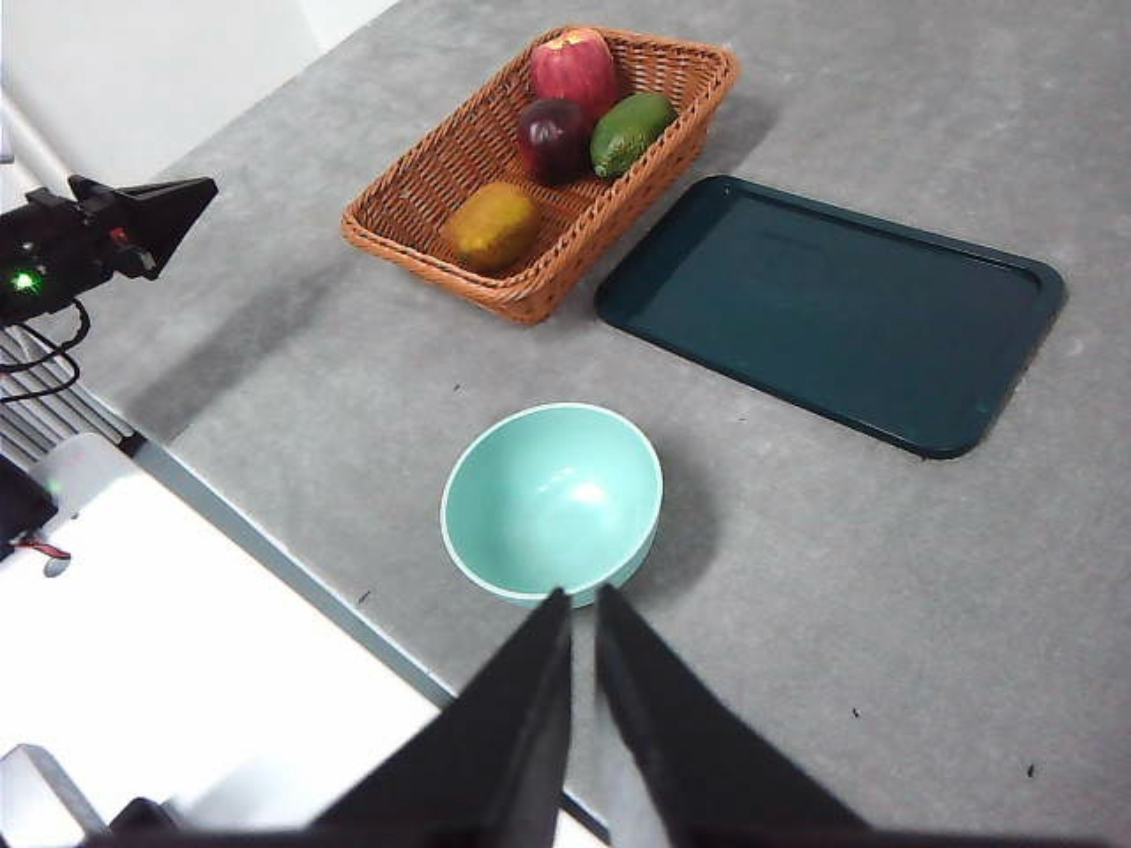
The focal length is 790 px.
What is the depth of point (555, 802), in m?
0.103
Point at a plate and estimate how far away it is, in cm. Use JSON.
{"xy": [833, 310], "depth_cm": 51.8}
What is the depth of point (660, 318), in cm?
54.5
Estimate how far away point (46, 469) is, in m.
0.580
